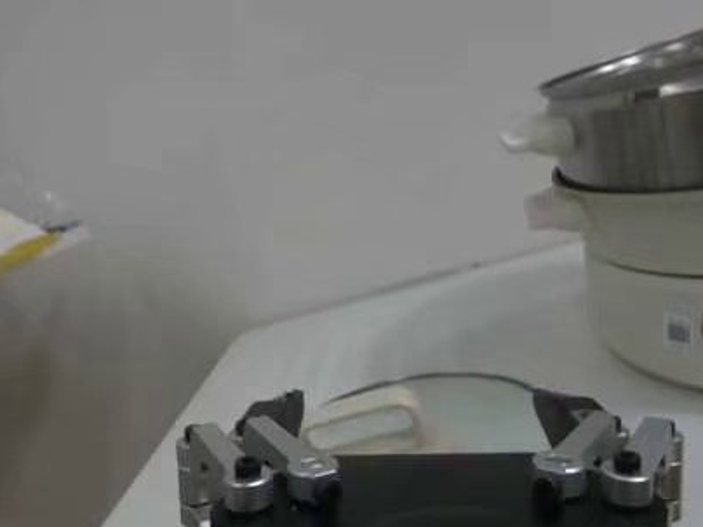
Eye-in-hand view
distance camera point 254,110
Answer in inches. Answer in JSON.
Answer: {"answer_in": 29.0}
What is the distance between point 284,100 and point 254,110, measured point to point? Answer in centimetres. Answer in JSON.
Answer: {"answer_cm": 4.1}
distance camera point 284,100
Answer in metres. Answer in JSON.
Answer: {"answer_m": 0.730}
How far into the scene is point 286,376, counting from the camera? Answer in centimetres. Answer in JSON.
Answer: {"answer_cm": 62.3}
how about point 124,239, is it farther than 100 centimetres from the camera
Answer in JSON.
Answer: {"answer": false}
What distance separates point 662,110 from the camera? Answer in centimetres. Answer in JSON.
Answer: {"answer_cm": 31.4}
